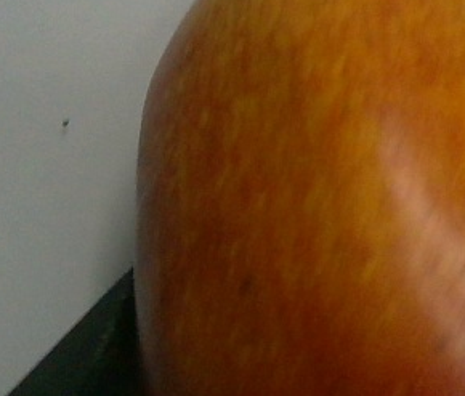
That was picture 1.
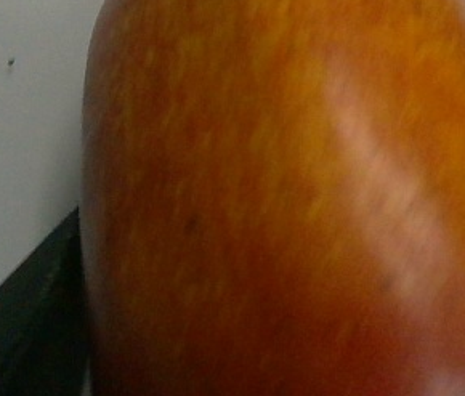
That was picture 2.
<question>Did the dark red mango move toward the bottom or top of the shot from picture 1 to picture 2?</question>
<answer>Top</answer>
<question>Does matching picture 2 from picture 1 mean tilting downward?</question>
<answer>Yes</answer>
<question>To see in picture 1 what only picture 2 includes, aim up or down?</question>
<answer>Down</answer>
